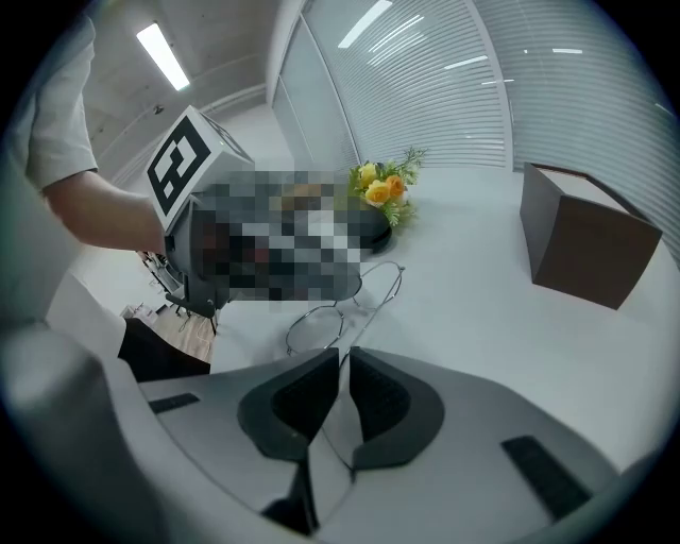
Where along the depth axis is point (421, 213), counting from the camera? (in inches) 12.3 in
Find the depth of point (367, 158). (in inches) 44.6 in
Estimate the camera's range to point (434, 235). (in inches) 9.4 in
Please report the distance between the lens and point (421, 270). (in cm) 19.1 cm
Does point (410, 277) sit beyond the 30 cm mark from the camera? no
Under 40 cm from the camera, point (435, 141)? no
